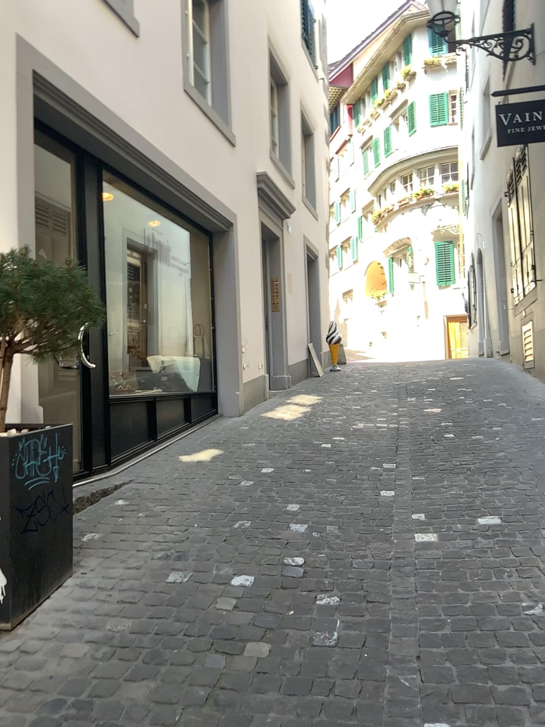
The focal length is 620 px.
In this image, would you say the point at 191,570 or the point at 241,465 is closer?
the point at 191,570

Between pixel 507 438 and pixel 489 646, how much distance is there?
2996 millimetres

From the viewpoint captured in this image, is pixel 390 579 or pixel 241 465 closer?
pixel 390 579

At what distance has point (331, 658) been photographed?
7.11 ft

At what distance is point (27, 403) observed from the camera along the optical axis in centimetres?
287

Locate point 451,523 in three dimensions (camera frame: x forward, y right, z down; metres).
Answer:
(3.29, 0.95, 0.84)

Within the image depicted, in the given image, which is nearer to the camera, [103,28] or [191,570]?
[191,570]

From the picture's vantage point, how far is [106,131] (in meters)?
4.37

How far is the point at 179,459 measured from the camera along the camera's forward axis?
16.0 ft

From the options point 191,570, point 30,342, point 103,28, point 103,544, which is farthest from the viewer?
point 103,28

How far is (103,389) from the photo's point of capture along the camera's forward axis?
4498mm

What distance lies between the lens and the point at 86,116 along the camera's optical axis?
4.11 metres

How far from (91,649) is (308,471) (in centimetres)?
236

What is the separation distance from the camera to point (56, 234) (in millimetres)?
4637

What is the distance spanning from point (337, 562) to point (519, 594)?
81cm

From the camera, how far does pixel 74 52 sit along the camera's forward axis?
3964 millimetres

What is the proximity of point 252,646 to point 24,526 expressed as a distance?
1.06m

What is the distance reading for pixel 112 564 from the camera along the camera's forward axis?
2985 mm

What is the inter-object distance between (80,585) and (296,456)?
7.67 ft

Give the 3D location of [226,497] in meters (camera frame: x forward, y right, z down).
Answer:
(3.91, -0.29, 0.84)

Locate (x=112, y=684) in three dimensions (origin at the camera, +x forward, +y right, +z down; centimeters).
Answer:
(207, -53, 106)

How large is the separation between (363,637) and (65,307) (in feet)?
5.73

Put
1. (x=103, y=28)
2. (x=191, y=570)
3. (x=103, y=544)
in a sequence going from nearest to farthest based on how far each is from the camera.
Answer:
(x=191, y=570) → (x=103, y=544) → (x=103, y=28)
